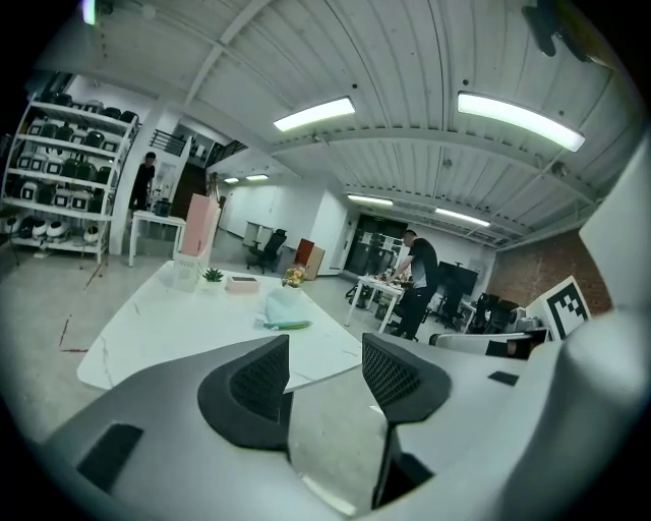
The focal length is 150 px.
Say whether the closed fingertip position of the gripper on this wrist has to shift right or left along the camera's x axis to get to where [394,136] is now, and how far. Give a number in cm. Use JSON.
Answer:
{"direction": "right", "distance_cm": 88.9}

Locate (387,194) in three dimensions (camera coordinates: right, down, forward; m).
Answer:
(1.510, -1.625, 3.514)

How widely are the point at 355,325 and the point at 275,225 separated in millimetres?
3307

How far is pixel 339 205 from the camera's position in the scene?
4203 mm

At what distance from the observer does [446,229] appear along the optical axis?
12.313 feet

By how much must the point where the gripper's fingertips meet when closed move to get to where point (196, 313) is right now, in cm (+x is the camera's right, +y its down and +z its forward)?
(-37.3, 9.9, 23.3)

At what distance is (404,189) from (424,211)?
0.980 m

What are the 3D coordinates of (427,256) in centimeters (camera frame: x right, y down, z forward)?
(127.7, -3.8, 173.3)

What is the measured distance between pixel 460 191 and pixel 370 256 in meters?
3.078

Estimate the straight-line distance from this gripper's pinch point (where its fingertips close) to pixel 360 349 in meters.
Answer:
0.421

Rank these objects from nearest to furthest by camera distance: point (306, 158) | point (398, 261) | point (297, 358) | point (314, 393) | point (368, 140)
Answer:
point (297, 358) < point (314, 393) < point (368, 140) < point (306, 158) < point (398, 261)

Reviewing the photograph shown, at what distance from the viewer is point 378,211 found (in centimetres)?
464.8

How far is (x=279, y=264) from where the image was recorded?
3542mm

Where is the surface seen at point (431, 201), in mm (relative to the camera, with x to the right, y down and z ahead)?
(2429, -1339, 3014)

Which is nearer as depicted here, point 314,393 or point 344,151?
point 314,393

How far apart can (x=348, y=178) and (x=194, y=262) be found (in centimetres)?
391.8

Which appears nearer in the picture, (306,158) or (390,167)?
(390,167)

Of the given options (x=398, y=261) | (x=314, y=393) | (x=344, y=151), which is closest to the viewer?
(x=314, y=393)

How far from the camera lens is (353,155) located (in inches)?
102.29

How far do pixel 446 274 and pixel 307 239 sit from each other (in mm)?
3894

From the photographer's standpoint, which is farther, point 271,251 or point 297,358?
point 271,251

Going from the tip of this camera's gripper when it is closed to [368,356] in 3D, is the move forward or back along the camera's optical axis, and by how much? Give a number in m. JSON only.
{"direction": "back", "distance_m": 0.025}

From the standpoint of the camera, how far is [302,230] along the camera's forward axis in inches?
148.88

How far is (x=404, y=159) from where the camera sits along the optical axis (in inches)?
87.06

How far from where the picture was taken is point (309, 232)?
12.109 feet

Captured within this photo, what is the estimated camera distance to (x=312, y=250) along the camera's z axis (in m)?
3.610

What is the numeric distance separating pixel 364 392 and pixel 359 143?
3293 mm
